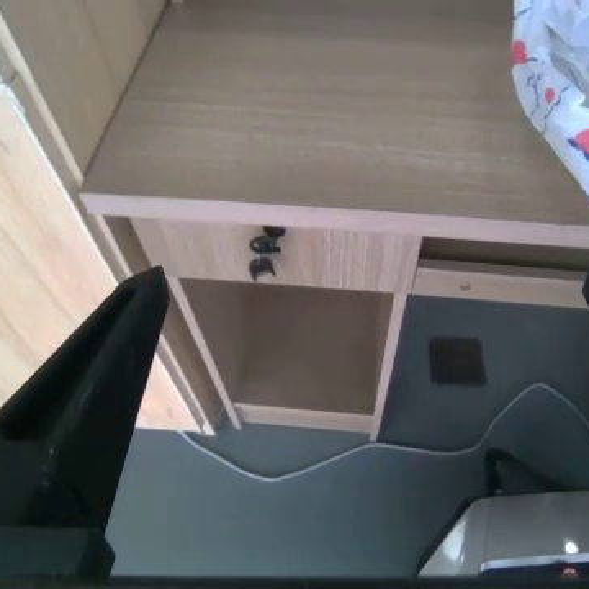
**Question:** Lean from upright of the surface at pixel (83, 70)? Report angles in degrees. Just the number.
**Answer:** 1

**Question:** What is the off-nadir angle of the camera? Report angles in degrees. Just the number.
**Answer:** 34

